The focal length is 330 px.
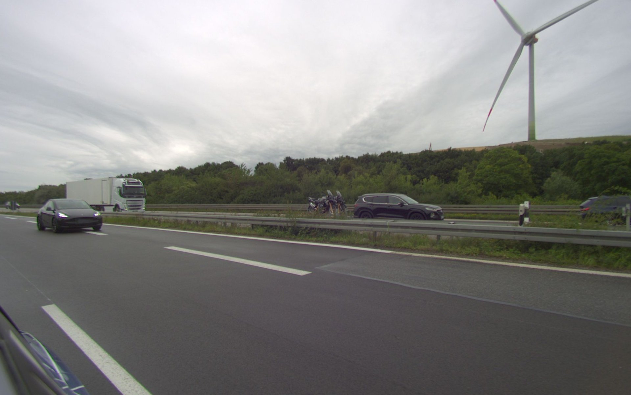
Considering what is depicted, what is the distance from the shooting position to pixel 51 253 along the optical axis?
9.63 metres

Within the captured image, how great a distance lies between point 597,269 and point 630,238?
2.93 feet

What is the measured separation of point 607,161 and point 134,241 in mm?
60922

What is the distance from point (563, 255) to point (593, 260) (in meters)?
0.47

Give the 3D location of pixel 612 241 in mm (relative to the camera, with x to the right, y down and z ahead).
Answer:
(6025, 870, 6549)

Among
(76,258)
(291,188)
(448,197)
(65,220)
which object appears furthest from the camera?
(291,188)

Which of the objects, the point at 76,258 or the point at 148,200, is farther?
the point at 148,200

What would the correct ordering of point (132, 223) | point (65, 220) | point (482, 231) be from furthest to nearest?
point (132, 223)
point (65, 220)
point (482, 231)

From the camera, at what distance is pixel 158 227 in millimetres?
17789

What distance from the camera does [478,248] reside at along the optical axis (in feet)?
26.4

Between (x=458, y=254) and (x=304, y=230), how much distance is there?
524 centimetres

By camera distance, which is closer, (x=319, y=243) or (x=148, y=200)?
(x=319, y=243)

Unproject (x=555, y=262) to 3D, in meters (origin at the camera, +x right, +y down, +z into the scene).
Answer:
(5.18, 1.36, 6.93)

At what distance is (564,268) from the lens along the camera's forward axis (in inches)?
251

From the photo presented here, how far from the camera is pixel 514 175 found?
54644 mm

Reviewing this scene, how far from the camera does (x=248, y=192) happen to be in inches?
1596

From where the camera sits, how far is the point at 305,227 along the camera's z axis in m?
11.7

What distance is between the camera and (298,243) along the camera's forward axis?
1074cm

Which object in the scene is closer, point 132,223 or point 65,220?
point 65,220

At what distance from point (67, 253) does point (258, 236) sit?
598cm

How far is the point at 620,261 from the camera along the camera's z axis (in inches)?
248

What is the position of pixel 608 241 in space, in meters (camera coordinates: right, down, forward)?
(6.00, 0.87, 6.60)

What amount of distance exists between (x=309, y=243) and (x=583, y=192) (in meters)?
62.3
